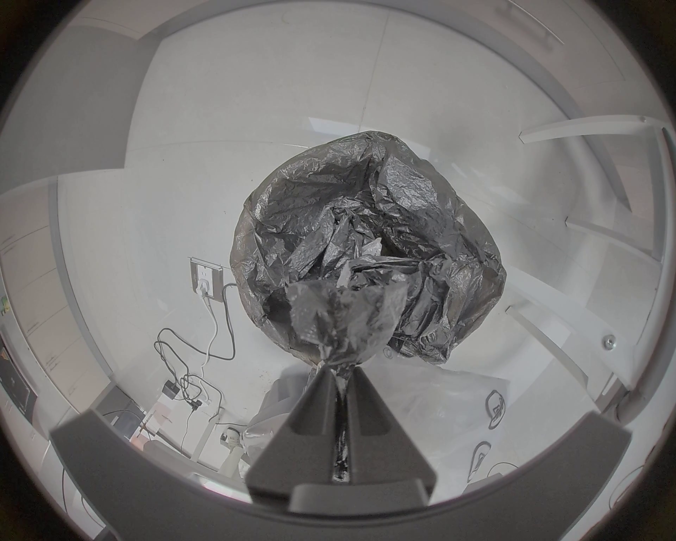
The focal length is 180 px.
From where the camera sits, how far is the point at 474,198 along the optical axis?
1.118ft

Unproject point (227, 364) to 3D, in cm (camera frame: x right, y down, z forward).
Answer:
(-42.6, 35.7, 58.9)

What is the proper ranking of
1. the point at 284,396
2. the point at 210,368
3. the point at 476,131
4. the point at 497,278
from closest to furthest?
the point at 497,278, the point at 476,131, the point at 284,396, the point at 210,368

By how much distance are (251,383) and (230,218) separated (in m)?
0.632

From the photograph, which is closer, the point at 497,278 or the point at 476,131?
the point at 497,278

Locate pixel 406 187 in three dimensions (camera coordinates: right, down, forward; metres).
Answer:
(0.050, -0.062, 0.123)

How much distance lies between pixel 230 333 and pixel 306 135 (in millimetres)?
594

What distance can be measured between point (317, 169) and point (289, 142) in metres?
0.294

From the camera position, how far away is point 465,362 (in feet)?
1.742

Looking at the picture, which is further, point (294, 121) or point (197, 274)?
point (197, 274)

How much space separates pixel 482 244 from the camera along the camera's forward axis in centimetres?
12.5

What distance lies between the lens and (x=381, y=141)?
0.116 m

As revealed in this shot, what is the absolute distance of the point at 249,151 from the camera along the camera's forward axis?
1.094ft

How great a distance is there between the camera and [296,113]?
0.301 metres

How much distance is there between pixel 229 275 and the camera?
1.469 feet

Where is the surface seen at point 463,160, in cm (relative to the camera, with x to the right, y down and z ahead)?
(27.6, -24.4, 31.3)

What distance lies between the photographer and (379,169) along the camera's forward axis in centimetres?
12.3

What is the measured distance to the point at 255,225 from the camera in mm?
141

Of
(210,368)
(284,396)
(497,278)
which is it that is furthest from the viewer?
(210,368)

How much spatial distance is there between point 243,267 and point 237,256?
0.012m

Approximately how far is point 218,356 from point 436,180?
31.63 inches

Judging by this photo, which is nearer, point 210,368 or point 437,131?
point 437,131

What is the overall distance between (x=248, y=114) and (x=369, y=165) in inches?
15.31
